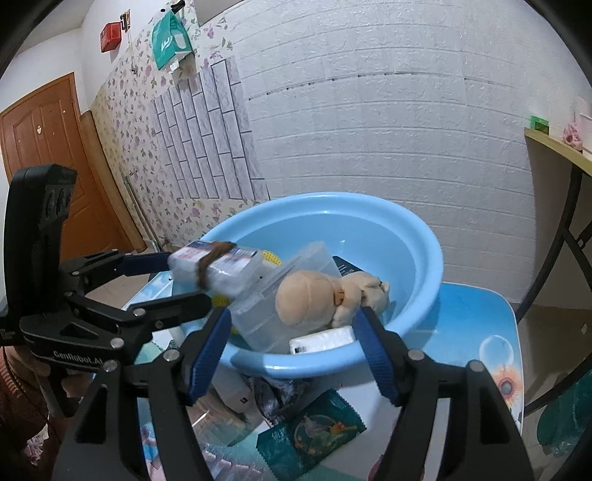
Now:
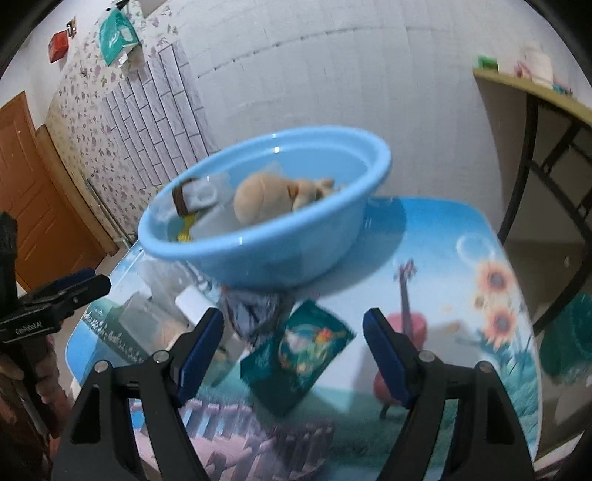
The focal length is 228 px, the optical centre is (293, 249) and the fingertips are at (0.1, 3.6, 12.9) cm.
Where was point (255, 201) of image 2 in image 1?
[299, 311]
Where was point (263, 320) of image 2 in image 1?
[286, 406]
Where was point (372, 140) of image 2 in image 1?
[426, 234]
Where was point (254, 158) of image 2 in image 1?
[297, 217]
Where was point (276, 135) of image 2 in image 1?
[323, 195]
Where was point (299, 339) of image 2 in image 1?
[315, 426]
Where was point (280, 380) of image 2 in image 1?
[291, 456]
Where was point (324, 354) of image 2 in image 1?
[335, 443]
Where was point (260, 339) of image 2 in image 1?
[279, 418]
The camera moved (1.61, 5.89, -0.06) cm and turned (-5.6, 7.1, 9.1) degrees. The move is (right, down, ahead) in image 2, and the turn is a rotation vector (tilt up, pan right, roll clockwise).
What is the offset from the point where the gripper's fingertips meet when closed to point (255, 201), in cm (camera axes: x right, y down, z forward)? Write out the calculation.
In image 1: (299, 311)
Lens distortion: small
With the camera's turn undone = (299, 311) rotated by (5.6, -7.1, -9.1) degrees = (279, 288)
Parallax in y = 288 − 201 = 87 px
Pixels from centre = 288 − 249 = 39 px
Depth = (focal length × move down − pixels from centre × move ahead) / parallax = (228 × 5.89 − 39 × (-0.06)) / 87 = (1342.92 − (-2.34)) / 87 = 1345.26 / 87 = 15.5 cm
Right of the camera = (x − centre x) × depth / focal length = (255 − 293) × 15.5 / 228 = -2.6 cm
Down from the camera = (y − centre y) × depth / focal length = (201 − 249) × 15.5 / 228 = -3.3 cm
Offset = (right, down, depth) − fingertips = (-2.6, -3.3, 15.5) − (0.1, 3.6, 12.9) = (-2.7, -6.9, 2.6) cm
Between the fingers? no
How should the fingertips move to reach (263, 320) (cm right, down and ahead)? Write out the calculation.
In image 1: (286, 406)
Lens distortion: too large to triangulate
Estimated depth ≈ 16.3 cm
Right of the camera ≈ -2.3 cm
Down from the camera ≈ 5.3 cm
Offset = (right, down, depth) − fingertips = (-2.3, 5.3, 16.3) − (0.1, 3.6, 12.9) = (-2.4, 1.7, 3.4) cm
Between the fingers? no
